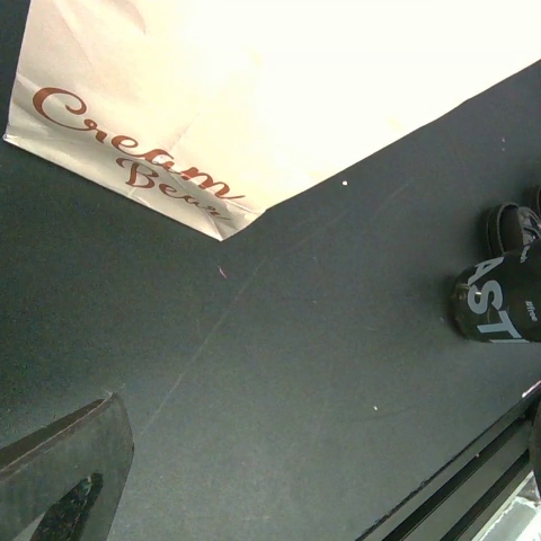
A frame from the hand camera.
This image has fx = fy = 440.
**Question:** How far is the bag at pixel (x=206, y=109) laterally from where the fingertips are?
A. right: 2 in
B. left: 2 in
**Answer:** B

**Question:** What's the distance from my viewpoint to the bag?
A. 1 in
B. 3 in
C. 2 in
D. 6 in
**Answer:** D

